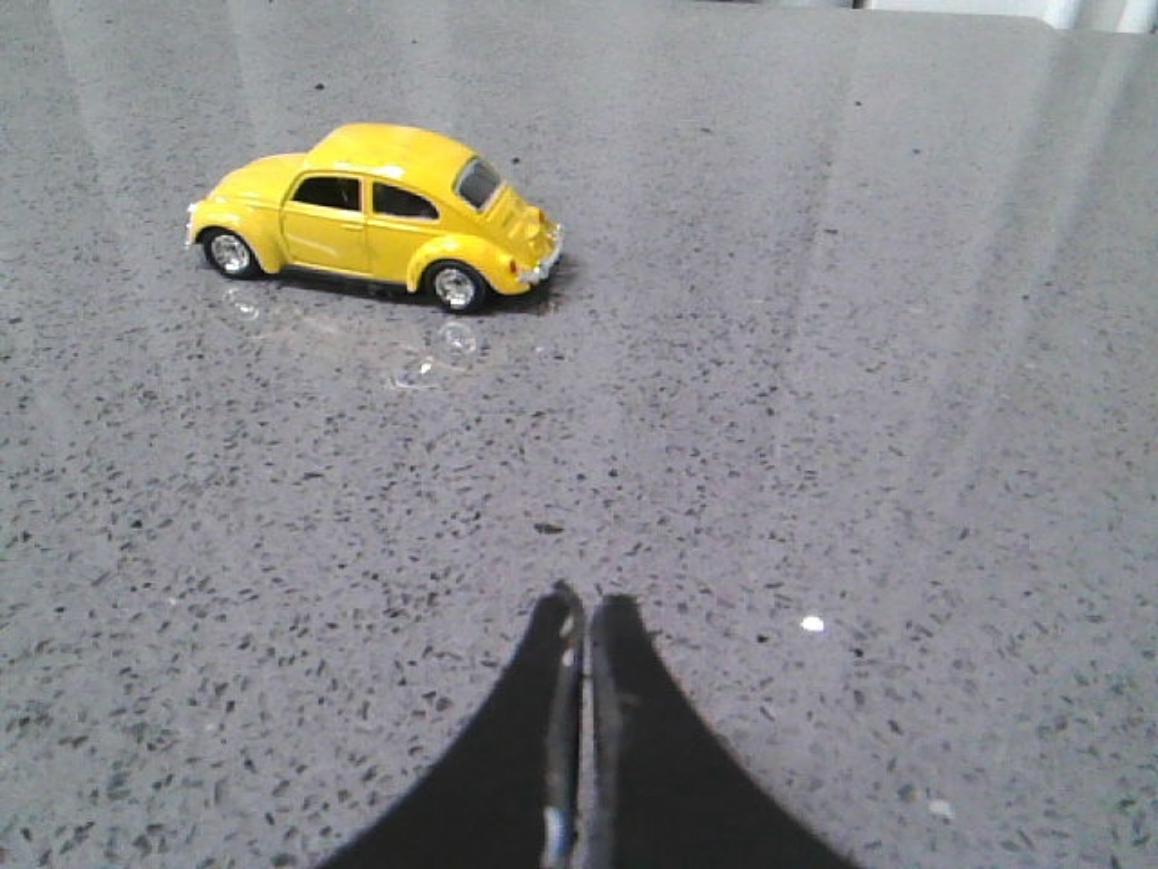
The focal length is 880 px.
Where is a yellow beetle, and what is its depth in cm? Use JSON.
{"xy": [388, 203], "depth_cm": 24.8}
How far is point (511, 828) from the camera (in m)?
0.07
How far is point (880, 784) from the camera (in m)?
0.15
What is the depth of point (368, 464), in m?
0.20
